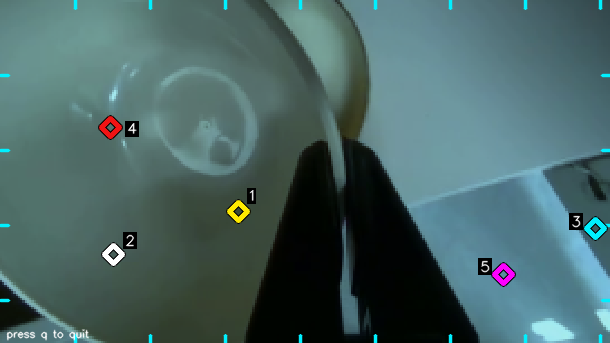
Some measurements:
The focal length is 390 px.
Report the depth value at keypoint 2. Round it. The estimated depth of keypoint 2 from the camera is 17 centimeters.
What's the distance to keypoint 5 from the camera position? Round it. Judging by eye, keypoint 5 is 58 centimeters from the camera.
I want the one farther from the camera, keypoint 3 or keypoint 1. Ranking keypoint 3 and keypoint 1 by depth, the farther comes out as keypoint 3.
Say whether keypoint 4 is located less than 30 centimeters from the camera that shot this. yes
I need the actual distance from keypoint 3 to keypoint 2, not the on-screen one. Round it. Measured in 3D, the distance from keypoint 3 to keypoint 2 is 45 centimeters.
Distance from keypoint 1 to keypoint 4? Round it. A straight line from keypoint 4 to keypoint 1 would be 7 centimeters long.
